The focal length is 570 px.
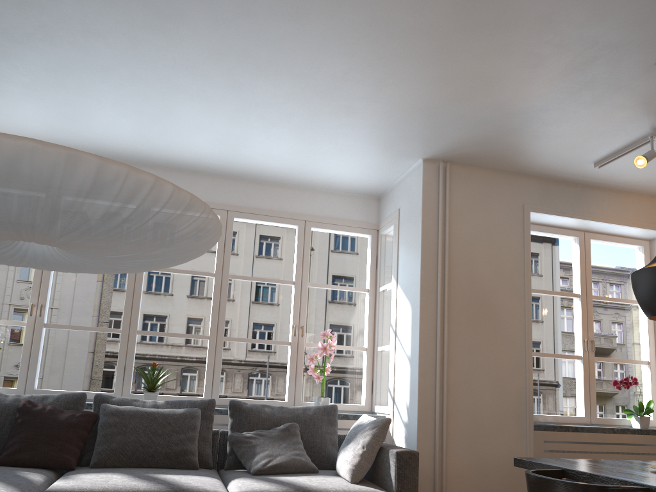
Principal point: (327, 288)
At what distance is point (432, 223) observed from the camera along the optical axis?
14.2ft

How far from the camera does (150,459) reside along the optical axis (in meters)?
3.58

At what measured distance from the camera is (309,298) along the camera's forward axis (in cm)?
5612

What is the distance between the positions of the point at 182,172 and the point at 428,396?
2756 mm

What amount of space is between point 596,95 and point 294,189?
102 inches

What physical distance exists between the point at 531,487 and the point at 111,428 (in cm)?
255

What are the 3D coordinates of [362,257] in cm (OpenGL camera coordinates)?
(341, 306, -5638)

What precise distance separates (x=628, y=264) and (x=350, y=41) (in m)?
21.4

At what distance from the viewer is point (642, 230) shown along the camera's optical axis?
16.1 feet

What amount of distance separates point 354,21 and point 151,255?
61.6 inches

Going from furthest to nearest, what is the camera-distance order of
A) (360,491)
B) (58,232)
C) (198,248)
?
(360,491), (198,248), (58,232)

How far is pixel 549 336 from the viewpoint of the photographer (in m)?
49.7

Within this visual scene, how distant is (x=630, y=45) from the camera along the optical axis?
9.51ft

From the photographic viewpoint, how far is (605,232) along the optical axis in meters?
5.00

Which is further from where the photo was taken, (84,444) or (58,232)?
(84,444)

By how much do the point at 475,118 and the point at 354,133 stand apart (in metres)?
0.84

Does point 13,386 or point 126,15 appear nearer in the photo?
point 126,15

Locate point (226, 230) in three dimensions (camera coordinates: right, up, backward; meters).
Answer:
(-0.87, 0.50, -4.87)

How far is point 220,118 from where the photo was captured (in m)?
3.90

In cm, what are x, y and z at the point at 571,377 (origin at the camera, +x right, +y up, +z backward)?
(2315, -848, -5395)

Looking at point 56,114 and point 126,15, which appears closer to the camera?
point 126,15

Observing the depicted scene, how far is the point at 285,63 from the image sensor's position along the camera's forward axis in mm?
3218

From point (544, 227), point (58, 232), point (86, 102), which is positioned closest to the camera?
point (58, 232)
